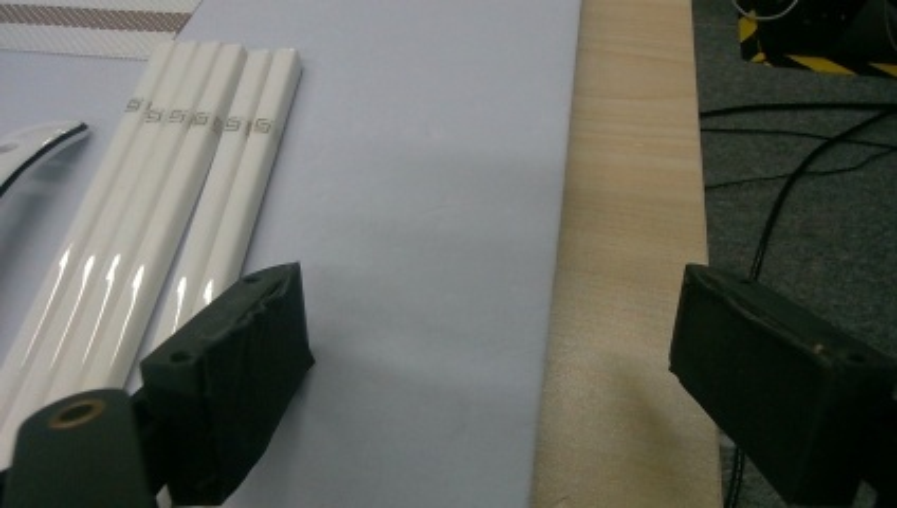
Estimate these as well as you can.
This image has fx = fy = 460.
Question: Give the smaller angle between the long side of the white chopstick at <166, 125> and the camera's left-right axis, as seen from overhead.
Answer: 90 deg

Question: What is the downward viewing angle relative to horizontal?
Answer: 60 deg

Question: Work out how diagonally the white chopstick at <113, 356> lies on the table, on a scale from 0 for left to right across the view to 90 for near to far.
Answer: 86 deg

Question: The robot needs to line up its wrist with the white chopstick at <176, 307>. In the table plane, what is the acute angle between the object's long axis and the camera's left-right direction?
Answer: 88 deg

